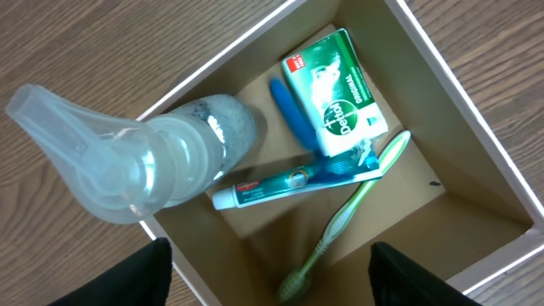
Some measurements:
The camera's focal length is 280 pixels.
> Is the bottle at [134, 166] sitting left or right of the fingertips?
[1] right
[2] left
2
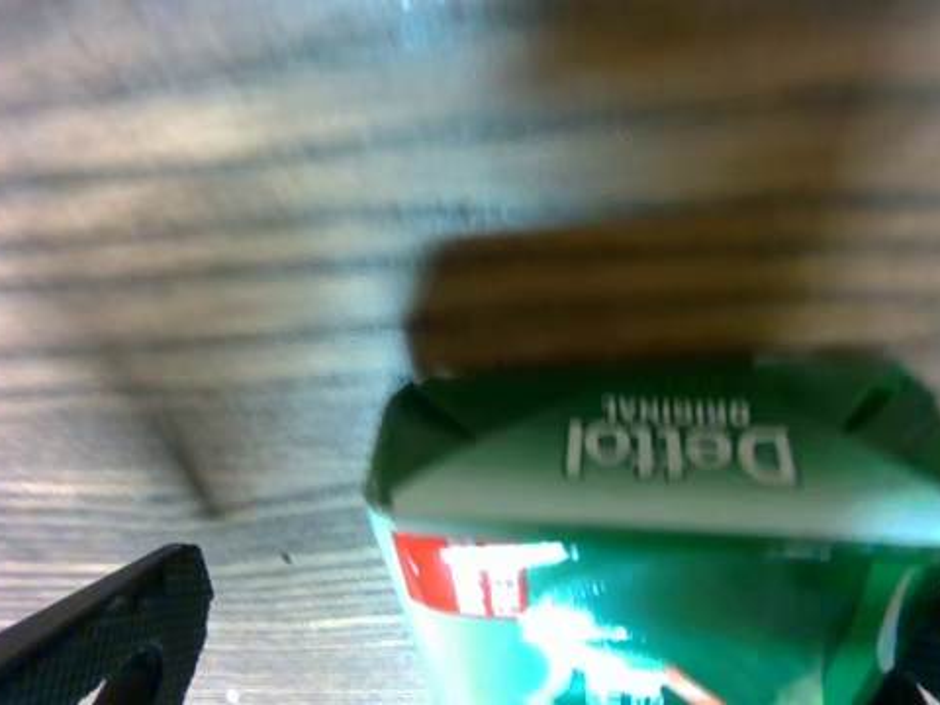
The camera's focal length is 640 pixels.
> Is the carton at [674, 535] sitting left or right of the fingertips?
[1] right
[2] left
1
